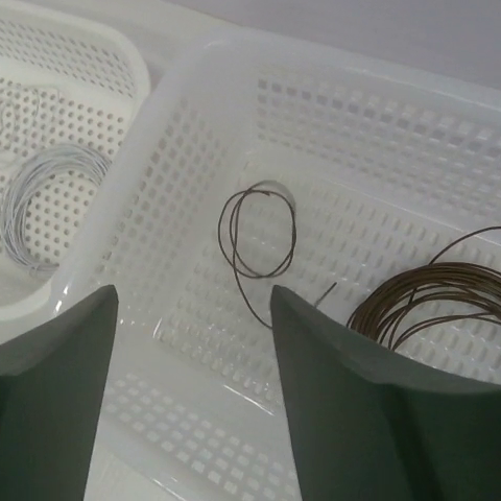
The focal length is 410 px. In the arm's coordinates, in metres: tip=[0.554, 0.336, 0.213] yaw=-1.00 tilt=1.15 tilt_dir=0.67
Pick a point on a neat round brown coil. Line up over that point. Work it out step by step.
Neat round brown coil: at (444, 297)
Spot straight below the gripper: (253, 329)
Offset right in the picture ≈ 0.136 m
Offset up in the picture ≈ 0.017 m
Picture right, in the arm's axes = (cos(yaw), sin(yaw)) = (cos(-1.00), sin(-1.00)) = (0.540, -0.841)
Picture up, in the arm's axes = (-sin(yaw), cos(yaw)) = (0.841, 0.540)
Move = offset right × picture right + offset up × picture up = 0.136 × (0.540, -0.841) + 0.017 × (0.841, 0.540) = (0.088, -0.105) m
Goal = tip + move = (0.554, 0.336) + (0.088, -0.105) = (0.642, 0.231) m
Distance to move = √(0.088² + (-0.105)²) = 0.137 m
Lined up before the move (within 0.02 m)? 0.137 ≥ 0.02, so no
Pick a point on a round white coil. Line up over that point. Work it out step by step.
Round white coil: at (52, 199)
Spot straight below the gripper: (253, 329)
Offset right in the picture ≈ -0.185 m
Offset up in the picture ≈ 0.124 m
Picture right, in the arm's axes = (cos(yaw), sin(yaw)) = (cos(-1.00), sin(-1.00)) = (0.540, -0.841)
Picture up, in the arm's axes = (-sin(yaw), cos(yaw)) = (0.841, 0.540)
Move = offset right × picture right + offset up × picture up = -0.185 × (0.540, -0.841) + 0.124 × (0.841, 0.540) = (0.004, 0.223) m
Goal = tip + move = (0.554, 0.336) + (0.004, 0.223) = (0.558, 0.559) m
Distance to move = √(0.004² + 0.223²) = 0.223 m
Lined up before the move (within 0.02 m)? 0.223 ≥ 0.02, so no
